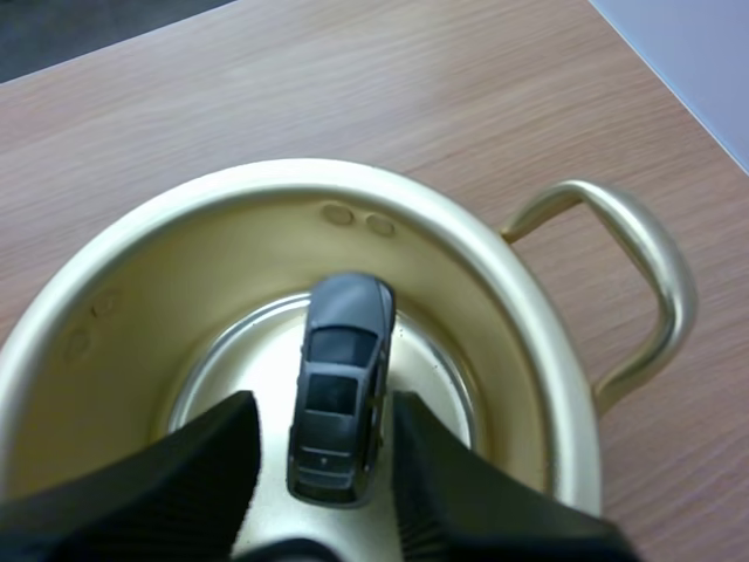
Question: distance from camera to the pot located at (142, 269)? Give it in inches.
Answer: 5.9 in.

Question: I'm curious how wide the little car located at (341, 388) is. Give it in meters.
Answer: 0.023 m.

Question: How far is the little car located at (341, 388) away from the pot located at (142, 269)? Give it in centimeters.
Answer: 8.3 cm.

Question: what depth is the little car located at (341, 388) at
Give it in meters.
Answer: 0.113 m.

